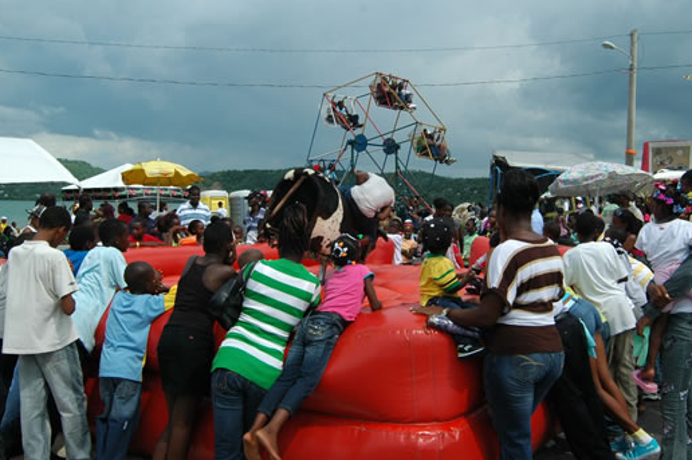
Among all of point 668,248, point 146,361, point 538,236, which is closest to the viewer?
point 538,236

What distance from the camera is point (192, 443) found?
133 inches

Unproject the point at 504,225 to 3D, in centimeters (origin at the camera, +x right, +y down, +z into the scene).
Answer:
(75, -2, 262)

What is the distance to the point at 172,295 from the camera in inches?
146

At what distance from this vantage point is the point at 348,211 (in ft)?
15.8

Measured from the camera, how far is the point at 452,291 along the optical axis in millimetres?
3329

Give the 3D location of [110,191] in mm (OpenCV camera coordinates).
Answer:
(-7842, -1303, 19167)

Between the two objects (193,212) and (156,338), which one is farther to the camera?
(193,212)

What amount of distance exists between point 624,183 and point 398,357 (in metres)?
9.90

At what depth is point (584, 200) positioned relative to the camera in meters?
15.6

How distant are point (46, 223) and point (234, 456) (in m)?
1.89

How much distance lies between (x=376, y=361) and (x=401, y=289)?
1860 millimetres

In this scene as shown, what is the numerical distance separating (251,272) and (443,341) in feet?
3.32

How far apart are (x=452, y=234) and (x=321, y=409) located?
131 cm

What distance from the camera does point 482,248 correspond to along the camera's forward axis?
578 centimetres

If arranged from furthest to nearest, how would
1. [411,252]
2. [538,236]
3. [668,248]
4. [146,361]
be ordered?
[411,252]
[146,361]
[668,248]
[538,236]

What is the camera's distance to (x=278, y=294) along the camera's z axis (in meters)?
2.78

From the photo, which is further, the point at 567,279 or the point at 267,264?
the point at 567,279

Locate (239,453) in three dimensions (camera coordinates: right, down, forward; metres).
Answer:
(-0.52, 1.09, 2.79)

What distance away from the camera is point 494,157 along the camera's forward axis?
1967 cm

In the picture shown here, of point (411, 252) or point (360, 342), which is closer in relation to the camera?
point (360, 342)

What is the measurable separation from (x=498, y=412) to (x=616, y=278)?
1.54 m

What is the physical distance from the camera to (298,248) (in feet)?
9.55
